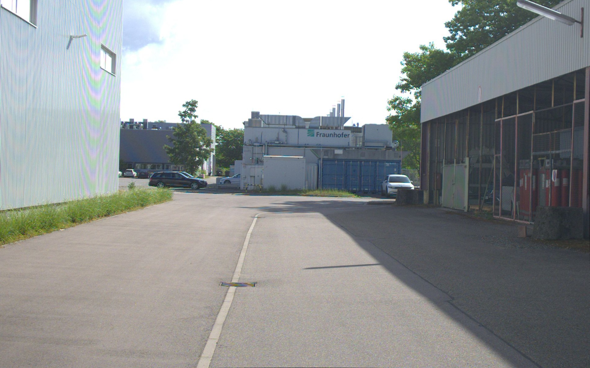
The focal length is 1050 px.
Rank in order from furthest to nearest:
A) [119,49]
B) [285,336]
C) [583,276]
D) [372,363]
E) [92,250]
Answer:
[119,49] → [92,250] → [583,276] → [285,336] → [372,363]

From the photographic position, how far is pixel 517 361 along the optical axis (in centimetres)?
841

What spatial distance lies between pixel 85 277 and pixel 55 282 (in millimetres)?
911

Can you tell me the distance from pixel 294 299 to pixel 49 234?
33.4 ft

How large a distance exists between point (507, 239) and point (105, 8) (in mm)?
23978

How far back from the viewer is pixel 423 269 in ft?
54.9

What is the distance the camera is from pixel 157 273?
1567 centimetres

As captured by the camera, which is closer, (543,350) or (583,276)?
(543,350)

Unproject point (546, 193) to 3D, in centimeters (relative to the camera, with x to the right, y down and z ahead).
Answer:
(737, 37, 3065)

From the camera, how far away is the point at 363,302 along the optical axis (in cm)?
1248

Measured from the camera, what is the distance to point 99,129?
137 ft

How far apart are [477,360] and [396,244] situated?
44.7ft

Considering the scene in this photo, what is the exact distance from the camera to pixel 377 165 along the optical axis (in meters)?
78.5

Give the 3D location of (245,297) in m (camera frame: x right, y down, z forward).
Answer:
(-0.60, 1.48, 13.31)

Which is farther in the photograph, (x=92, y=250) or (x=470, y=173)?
(x=470, y=173)

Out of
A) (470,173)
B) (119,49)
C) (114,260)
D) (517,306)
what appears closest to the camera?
(517,306)

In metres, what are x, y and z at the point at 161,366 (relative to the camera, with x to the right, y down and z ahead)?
(-1.04, 1.46, 8.32)

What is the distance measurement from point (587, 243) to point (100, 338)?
1483 cm

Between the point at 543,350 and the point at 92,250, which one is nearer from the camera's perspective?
the point at 543,350

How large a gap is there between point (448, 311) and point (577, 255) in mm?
8823

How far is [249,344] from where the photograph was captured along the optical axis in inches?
377

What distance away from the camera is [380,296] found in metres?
13.1

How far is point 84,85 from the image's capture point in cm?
3875
